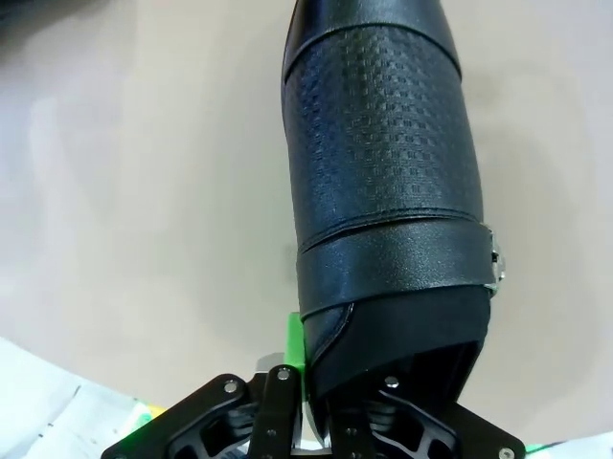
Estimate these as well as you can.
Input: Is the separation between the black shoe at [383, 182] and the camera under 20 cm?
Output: Yes
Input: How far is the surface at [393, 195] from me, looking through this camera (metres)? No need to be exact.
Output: 0.09
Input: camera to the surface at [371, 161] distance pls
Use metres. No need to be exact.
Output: 0.09
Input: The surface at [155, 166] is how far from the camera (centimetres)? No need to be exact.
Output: 22
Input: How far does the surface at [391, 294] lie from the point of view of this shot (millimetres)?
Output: 86
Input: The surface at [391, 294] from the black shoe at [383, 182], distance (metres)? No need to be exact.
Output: 0.03
